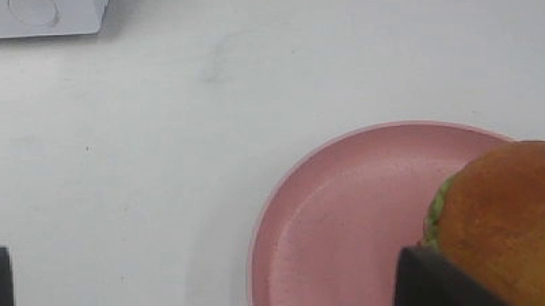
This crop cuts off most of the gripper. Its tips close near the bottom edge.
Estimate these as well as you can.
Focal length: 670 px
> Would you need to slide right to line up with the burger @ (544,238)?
Yes.
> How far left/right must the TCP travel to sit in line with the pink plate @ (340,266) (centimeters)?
Right 8.4 cm.
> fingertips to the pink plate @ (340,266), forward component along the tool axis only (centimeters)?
23.2 cm.
